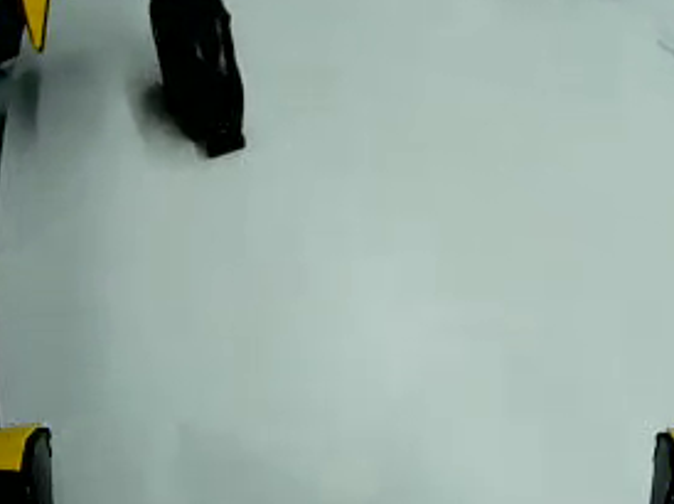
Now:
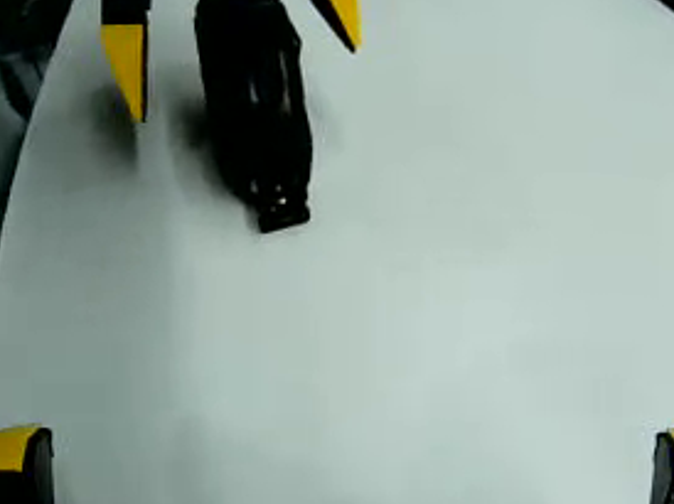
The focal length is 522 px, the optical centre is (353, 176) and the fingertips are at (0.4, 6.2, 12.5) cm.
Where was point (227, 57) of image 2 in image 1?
[179, 31]
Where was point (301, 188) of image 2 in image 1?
[237, 121]
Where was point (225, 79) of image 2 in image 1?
[177, 49]
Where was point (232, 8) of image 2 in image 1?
out of view
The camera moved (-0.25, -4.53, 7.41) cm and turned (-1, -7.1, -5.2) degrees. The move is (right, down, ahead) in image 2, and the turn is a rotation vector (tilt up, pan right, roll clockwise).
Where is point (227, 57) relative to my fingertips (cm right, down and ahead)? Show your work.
In image 1: (179, 31)
Lens distortion: too large to triangulate
Depth ~ 23.8 cm
Right of the camera ~ -6.0 cm
Down from the camera ~ -5.6 cm
From the fingertips = (right, down, depth) - fingertips = (-6.0, -5.6, 23.8) - (0.4, 6.2, 12.5) = (-6.4, -11.8, 11.3) cm
Would the fingertips close on that exact spot? no
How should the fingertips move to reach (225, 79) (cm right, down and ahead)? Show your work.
In image 1: (177, 49)
Lens distortion: too large to triangulate
Depth ~ 23.9 cm
Right of the camera ~ -6.1 cm
Down from the camera ~ -4.6 cm
From the fingertips = (right, down, depth) - fingertips = (-6.1, -4.6, 23.9) - (0.4, 6.2, 12.5) = (-6.5, -10.8, 11.4) cm
Would the fingertips close on that exact spot? no
